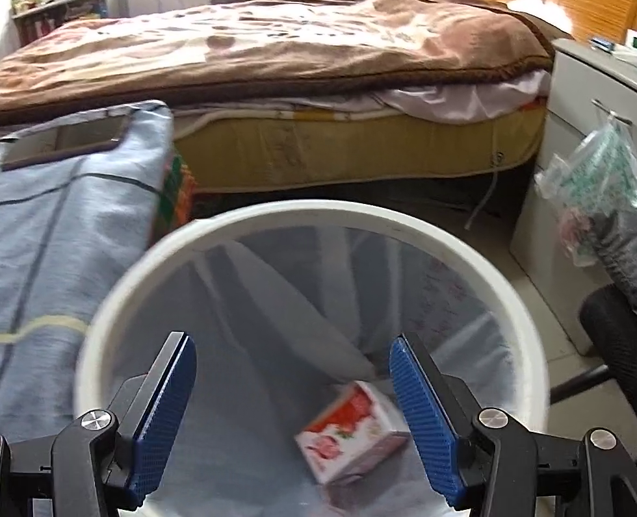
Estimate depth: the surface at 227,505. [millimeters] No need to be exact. 221
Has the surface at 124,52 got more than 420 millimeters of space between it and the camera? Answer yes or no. yes
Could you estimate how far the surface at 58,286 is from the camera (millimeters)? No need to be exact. 204
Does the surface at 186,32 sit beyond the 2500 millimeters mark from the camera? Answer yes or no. no
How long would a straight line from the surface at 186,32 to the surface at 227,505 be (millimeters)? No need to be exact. 1375
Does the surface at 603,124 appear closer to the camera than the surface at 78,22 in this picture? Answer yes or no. yes
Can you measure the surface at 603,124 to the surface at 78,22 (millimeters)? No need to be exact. 2246
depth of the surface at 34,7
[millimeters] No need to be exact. 1706
